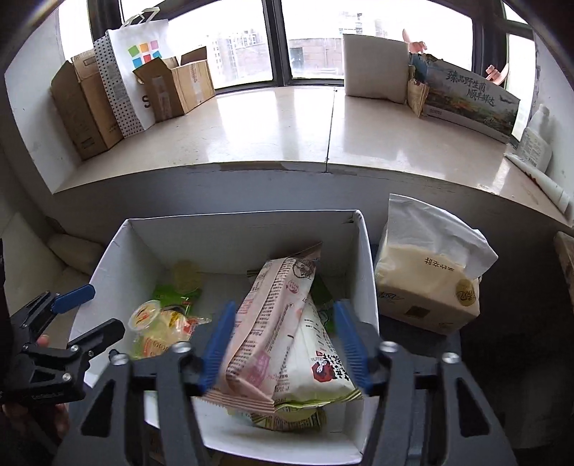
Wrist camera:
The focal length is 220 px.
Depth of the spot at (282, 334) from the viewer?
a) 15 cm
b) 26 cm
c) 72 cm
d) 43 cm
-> a
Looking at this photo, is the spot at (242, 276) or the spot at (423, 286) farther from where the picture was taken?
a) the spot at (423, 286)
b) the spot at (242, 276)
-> b
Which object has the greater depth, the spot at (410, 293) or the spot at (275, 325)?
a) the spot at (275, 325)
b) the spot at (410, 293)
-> b
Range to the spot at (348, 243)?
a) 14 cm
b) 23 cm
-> b
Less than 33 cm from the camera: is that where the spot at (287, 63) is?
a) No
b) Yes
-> a
